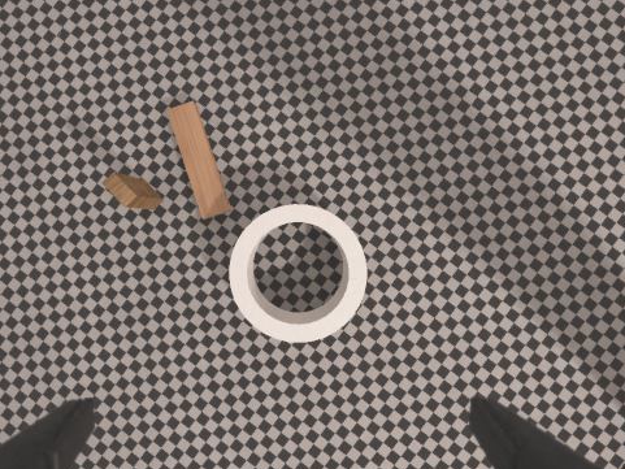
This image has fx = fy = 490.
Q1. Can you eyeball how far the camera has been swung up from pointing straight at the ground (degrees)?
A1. around 2 degrees

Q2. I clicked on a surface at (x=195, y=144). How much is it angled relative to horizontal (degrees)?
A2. around 0 degrees

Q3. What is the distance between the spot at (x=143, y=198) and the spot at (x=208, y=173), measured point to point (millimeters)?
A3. around 61 millimeters

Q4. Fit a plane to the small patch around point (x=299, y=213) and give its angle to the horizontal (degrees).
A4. around 0 degrees

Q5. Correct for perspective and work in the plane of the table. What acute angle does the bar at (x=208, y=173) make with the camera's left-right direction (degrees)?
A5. around 71 degrees

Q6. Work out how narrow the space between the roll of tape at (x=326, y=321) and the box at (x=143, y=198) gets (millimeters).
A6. around 76 millimeters

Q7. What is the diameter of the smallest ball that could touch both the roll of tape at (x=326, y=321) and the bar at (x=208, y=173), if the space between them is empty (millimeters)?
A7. around 23 millimeters

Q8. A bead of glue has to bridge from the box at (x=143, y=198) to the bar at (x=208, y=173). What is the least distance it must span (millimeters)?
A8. around 29 millimeters

